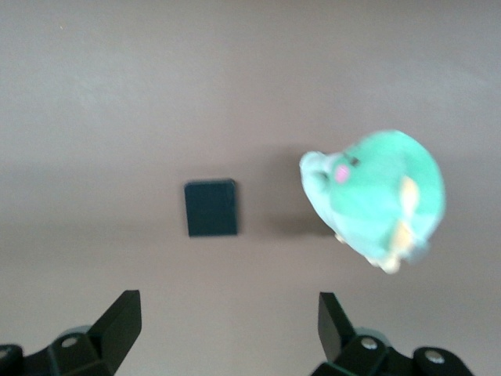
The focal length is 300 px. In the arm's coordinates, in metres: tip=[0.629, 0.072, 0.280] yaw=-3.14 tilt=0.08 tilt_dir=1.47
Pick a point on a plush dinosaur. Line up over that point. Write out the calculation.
Plush dinosaur: at (378, 191)
Spot straight below the gripper: (244, 192)
Error right in the picture ≈ 0.121 m
Error up in the picture ≈ 0.036 m
Picture right, in the arm's axes = (cos(yaw), sin(yaw)) = (cos(-3.14), sin(-3.14)) = (-1.000, -0.002)
Picture up, in the arm's axes = (-sin(yaw), cos(yaw)) = (0.002, -1.000)
Move = error right × picture right + error up × picture up = 0.121 × (-1.000, -0.002) + 0.036 × (0.002, -1.000) = (-0.121, -0.036) m
New position = tip + move = (0.629, 0.072) + (-0.121, -0.036) = (0.508, 0.036) m
Distance to move = √((-0.121)² + (-0.036)²) = 0.126 m
Lined up already (within 0.02 m)? 0.126 ≥ 0.02, so no
